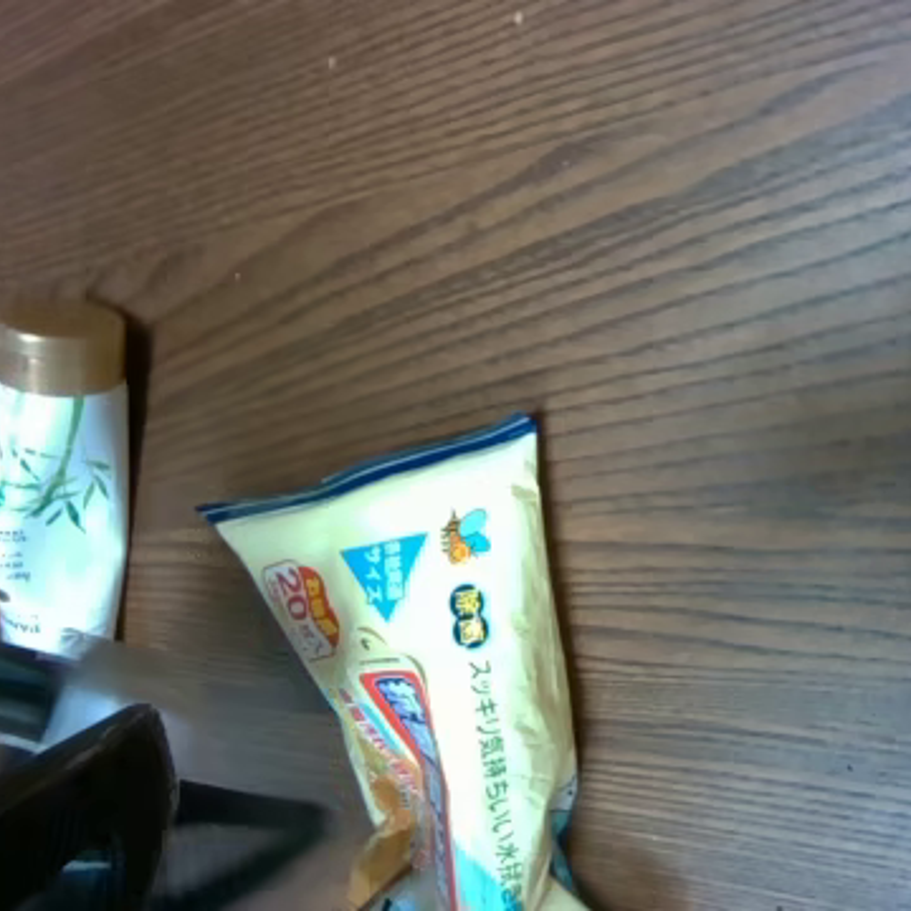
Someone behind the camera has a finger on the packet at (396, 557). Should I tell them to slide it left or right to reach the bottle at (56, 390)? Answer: left
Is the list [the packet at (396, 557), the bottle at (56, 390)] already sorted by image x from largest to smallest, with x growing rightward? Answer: yes
